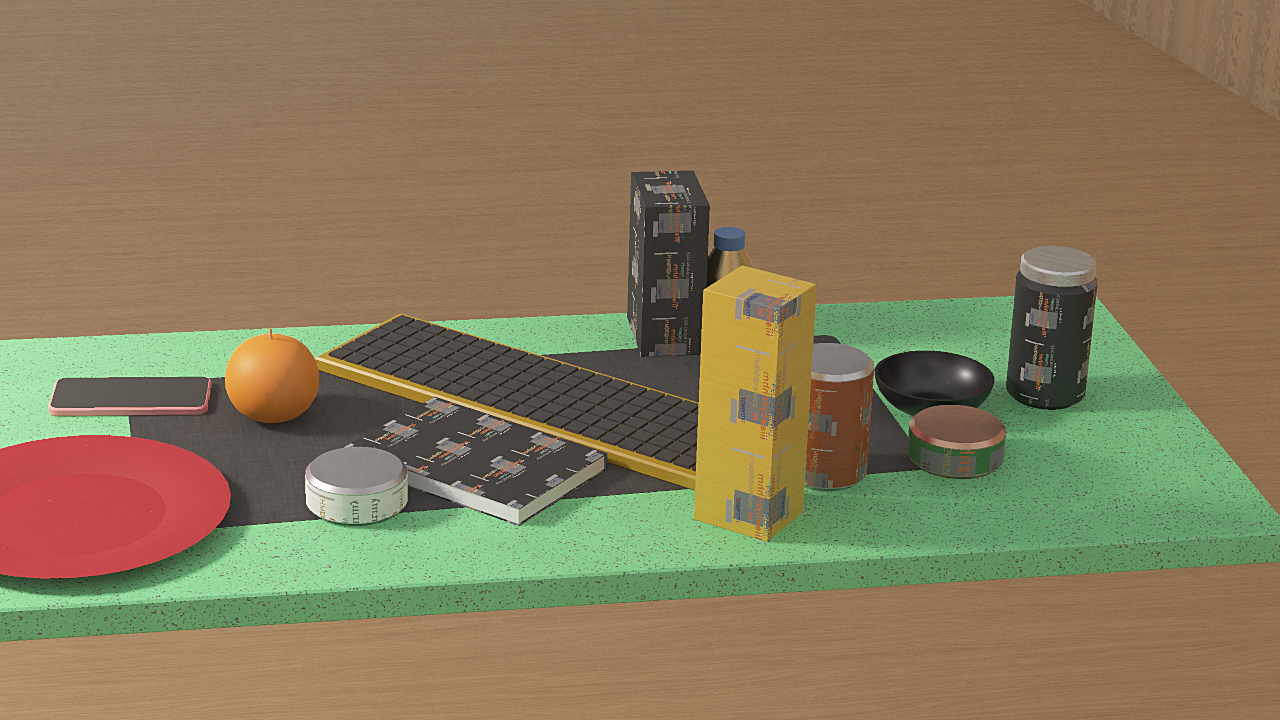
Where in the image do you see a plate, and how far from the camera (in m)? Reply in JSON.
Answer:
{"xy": [102, 504], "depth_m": 2.167}

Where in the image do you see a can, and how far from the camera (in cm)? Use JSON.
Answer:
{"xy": [956, 441], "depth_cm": 225.0}

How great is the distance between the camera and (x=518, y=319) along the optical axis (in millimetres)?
2550

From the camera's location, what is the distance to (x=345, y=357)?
7.943 feet

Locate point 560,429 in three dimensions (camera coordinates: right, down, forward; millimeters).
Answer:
(-70, 61, 2297)

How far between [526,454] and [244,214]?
104.76 inches

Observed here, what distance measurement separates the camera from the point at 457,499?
2.193 meters

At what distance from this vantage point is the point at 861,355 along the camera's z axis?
222.6cm

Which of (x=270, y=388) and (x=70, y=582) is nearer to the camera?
(x=70, y=582)

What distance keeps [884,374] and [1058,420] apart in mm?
164

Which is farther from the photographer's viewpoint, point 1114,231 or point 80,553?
point 1114,231

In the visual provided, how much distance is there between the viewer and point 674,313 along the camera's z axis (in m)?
2.462

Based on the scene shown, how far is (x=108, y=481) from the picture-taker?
220.5 cm

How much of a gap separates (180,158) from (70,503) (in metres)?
2.973

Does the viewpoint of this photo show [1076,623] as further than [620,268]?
No

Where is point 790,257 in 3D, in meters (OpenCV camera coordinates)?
(0.271, -0.185, 4.688)

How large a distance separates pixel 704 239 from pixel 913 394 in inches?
9.56

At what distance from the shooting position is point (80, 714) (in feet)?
10.660

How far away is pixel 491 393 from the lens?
235.5 centimetres
